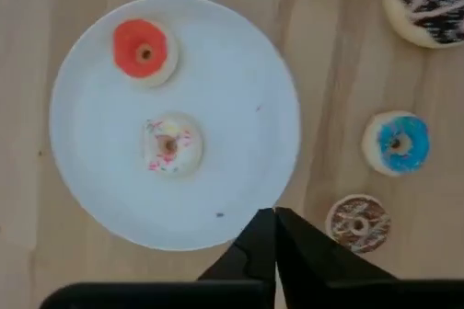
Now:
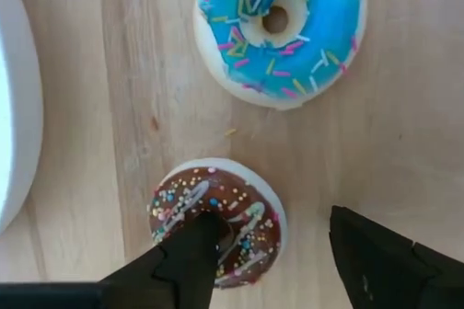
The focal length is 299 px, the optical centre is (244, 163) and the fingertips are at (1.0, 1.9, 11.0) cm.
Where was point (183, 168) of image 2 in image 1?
[353, 197]
